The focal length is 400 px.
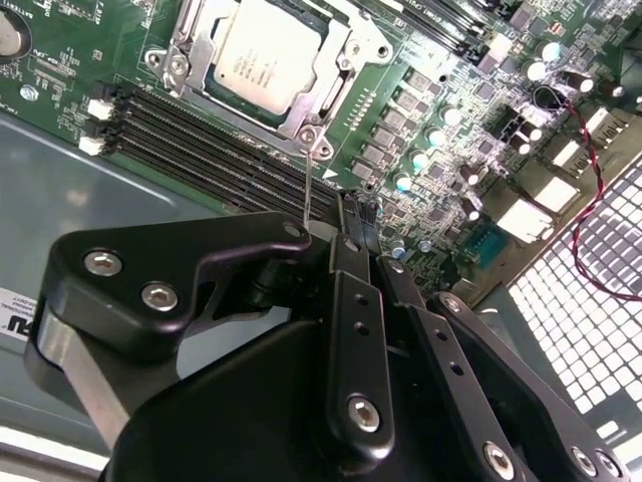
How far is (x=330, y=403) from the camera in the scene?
6.4 centimetres

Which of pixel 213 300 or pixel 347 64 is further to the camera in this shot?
pixel 347 64

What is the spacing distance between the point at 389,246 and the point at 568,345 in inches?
4.13

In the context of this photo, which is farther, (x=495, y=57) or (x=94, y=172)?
(x=94, y=172)

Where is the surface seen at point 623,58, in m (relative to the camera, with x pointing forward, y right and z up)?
(0.184, 0.143, 0.084)

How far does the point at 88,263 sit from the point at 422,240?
197 mm

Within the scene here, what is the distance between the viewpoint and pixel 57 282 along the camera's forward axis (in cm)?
6.7

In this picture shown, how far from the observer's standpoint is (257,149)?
0.211 m

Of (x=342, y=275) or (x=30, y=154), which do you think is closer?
(x=342, y=275)

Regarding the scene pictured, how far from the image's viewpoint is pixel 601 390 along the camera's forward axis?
0.145 meters

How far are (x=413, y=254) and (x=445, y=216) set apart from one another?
0.031 metres

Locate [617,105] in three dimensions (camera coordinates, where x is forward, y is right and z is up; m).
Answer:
(0.189, 0.144, 0.064)

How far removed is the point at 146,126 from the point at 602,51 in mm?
224

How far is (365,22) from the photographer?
0.179 meters

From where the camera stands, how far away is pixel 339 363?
72 millimetres

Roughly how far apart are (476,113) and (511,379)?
0.476 feet

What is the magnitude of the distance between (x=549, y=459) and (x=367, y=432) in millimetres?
46

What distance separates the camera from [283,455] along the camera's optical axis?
60mm

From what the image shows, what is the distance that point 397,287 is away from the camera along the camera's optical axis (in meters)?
0.117

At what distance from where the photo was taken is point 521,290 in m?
0.202

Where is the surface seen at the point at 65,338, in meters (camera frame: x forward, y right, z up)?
(0.071, -0.046, -0.018)

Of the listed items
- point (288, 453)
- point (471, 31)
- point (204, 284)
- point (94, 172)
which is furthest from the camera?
point (94, 172)

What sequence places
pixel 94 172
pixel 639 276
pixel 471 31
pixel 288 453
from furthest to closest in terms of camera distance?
pixel 94 172 > pixel 471 31 > pixel 639 276 > pixel 288 453
